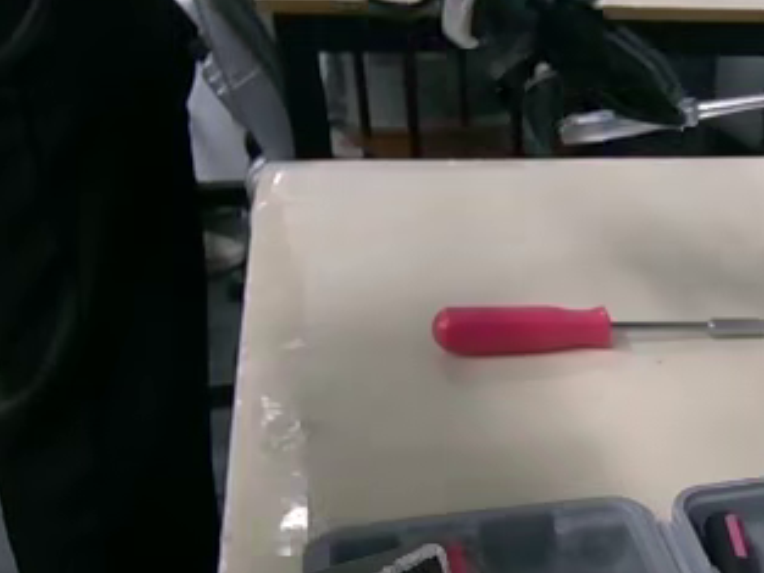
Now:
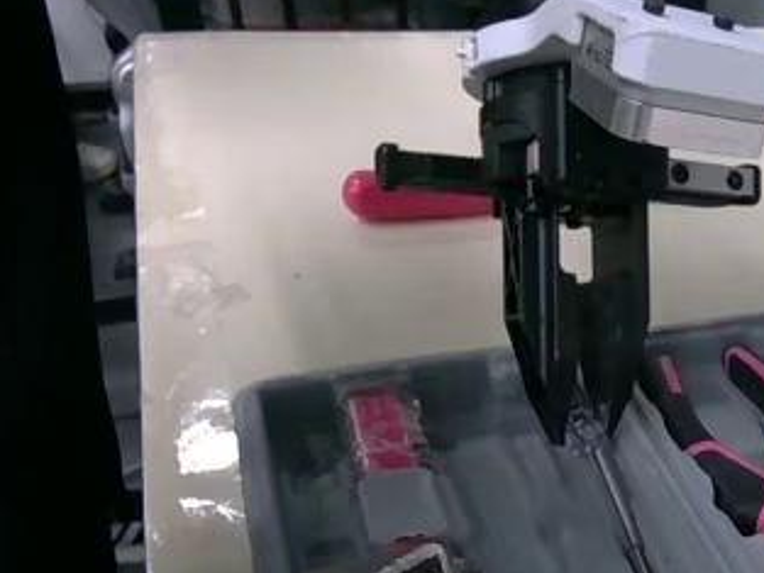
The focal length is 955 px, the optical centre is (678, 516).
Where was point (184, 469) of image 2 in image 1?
out of view
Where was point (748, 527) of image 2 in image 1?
out of view
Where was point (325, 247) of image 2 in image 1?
[413, 383]
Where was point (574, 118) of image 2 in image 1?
moved
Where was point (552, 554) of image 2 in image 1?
out of view
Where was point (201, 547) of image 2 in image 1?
out of view
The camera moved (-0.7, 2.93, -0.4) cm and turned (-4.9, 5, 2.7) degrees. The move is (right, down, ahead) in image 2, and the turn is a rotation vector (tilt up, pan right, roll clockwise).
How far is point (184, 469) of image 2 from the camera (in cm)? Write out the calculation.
Same point in image 1: out of view, so can't triangulate
Depth: about 30.9 cm
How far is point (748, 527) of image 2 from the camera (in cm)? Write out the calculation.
Same point in image 1: out of view, so can't triangulate
Depth: about 29.3 cm
